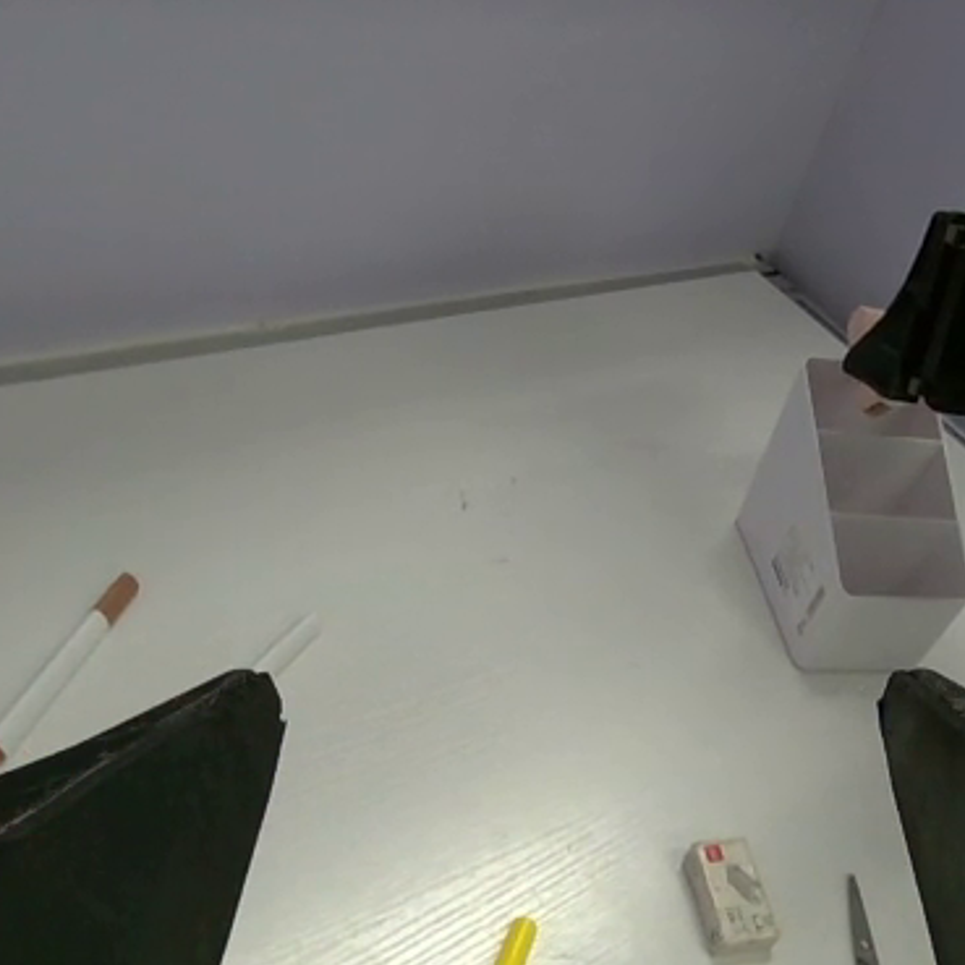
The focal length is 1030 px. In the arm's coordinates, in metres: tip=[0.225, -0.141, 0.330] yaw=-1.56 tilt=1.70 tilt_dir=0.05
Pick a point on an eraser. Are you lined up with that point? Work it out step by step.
Eraser: pixel (733, 895)
Going straight down, the gripper lands: below the picture
Gap right in the picture ≈ 0.150 m
Gap up in the picture ≈ 0.158 m
Picture right, in the arm's axes = (cos(yaw), sin(yaw)) = (cos(-1.56), sin(-1.56)) = (0.011, -1.000)
Picture up, in the arm's axes = (-sin(yaw), cos(yaw)) = (1.000, 0.011)
Move = gap right * picture right + gap up * picture up = 0.150 * (0.011, -1.000) + 0.158 * (1.000, 0.011) = (0.160, -0.148) m
Target = tip + move = (0.225, -0.141) + (0.160, -0.148) = (0.385, -0.289) m
Distance to move = sqrt(0.160^2 + (-0.148)^2) = 0.218 m
Lined up (within 0.02 m)? 0.218 >= 0.02, so no
